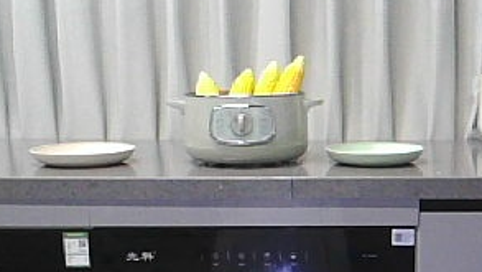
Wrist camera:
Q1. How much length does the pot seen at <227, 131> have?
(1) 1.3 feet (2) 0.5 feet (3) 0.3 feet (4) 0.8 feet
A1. 4

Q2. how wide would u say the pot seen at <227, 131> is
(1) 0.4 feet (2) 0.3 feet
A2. 1

